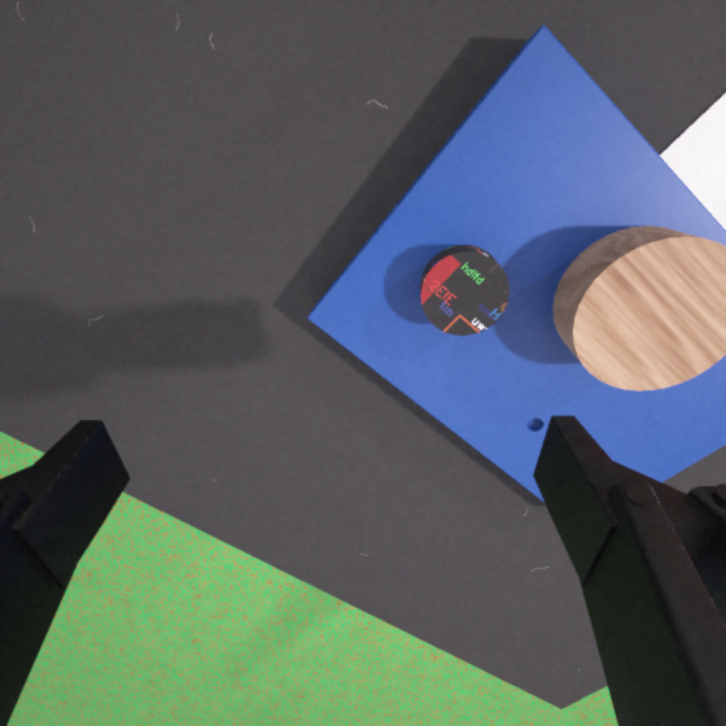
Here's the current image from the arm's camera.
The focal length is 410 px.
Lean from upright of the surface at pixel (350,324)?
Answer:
90°
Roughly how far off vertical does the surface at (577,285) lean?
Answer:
0°
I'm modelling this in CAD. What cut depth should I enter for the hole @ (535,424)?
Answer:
3 millimeters
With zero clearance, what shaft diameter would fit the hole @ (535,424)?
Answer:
7 millimeters
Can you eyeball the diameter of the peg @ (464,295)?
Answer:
30 millimeters
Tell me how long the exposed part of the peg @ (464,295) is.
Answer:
12 millimeters
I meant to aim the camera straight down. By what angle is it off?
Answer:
27°
